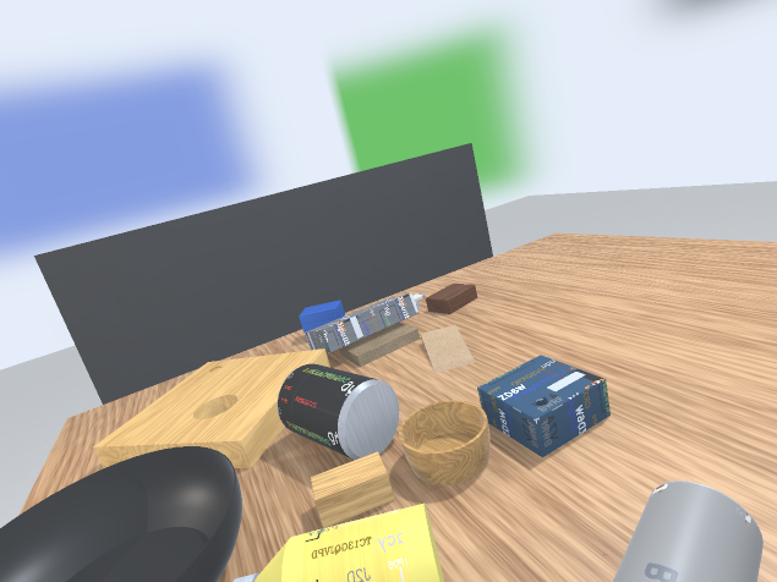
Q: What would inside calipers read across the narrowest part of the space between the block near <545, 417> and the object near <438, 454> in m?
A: 0.016 m
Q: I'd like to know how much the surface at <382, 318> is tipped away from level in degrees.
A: 75 degrees
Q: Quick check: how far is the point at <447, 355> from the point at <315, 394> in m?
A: 0.213 m
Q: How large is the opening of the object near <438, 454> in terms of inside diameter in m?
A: 0.071 m
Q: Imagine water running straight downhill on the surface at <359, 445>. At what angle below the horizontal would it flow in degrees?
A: 90 degrees
